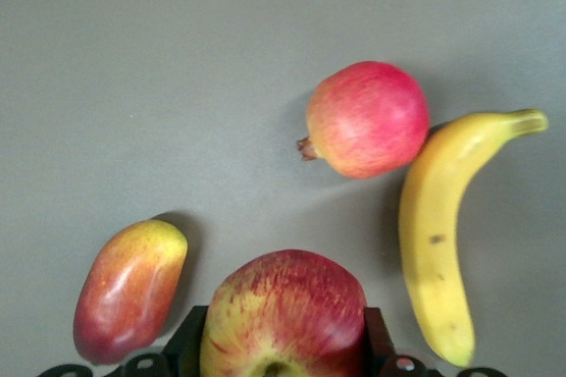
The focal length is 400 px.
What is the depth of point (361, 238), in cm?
31.0
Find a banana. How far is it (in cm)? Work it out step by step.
Position in the image: (457, 151)
Edges: (420, 325), (489, 112)
Span in pixels = sqrt((489 - 420)^2 + (325 - 112)^2) = 224 px
True span: about 15.7 cm
Depth = focal length * true span / span in pixels = 400 * 15.7 / 224 = 28.0 cm
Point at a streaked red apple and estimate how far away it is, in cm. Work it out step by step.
Position in the image: (283, 341)
Edges: (202, 339), (362, 339)
Span in pixels = 362 - 202 = 160 px
True span: about 5.6 cm
Depth = focal length * true span / span in pixels = 400 * 5.6 / 160 = 14.0 cm
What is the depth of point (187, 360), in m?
0.126
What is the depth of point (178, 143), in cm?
31.3
